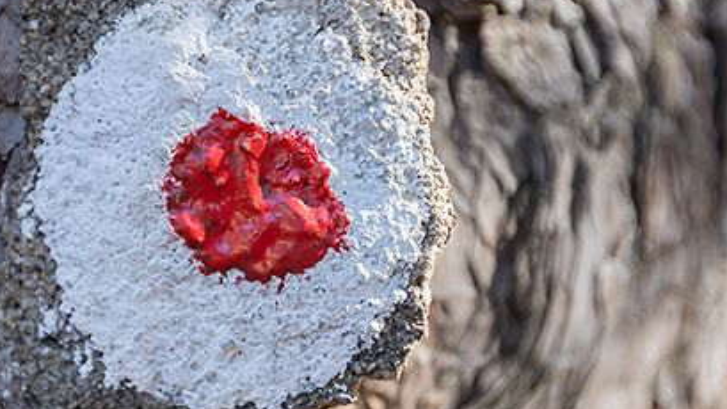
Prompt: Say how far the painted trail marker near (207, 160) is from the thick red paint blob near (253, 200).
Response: about 1.4cm

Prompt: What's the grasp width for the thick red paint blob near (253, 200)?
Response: about 4.4cm

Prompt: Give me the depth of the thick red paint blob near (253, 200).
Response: about 30.9cm

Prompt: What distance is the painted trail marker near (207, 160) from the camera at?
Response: about 30.9cm

